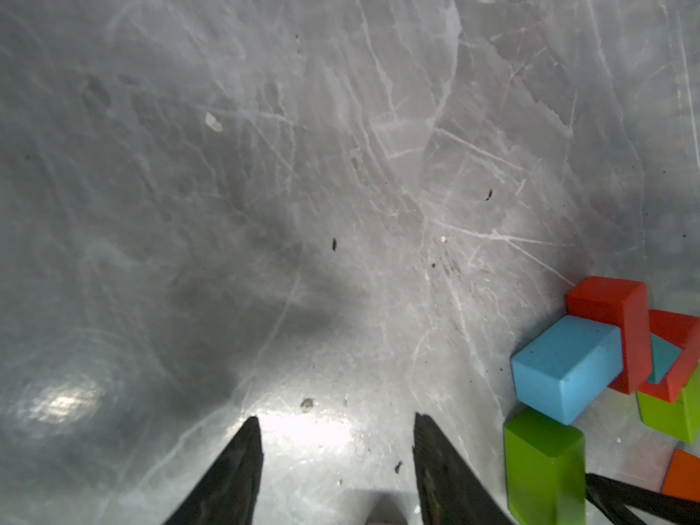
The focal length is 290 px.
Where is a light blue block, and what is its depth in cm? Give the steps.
Location: (566, 367)
Edge pixels: (526, 404), (607, 324)
Span in pixels = √((607 - 526)² + (404 - 324)²) = 114 px
Real span ≈ 6.4 cm
Distance = focal length · real span / span in pixels = 290 · 6.4 / 114 = 16.3 cm
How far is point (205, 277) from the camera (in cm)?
10.0
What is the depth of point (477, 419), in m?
0.164
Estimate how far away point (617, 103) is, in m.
0.196
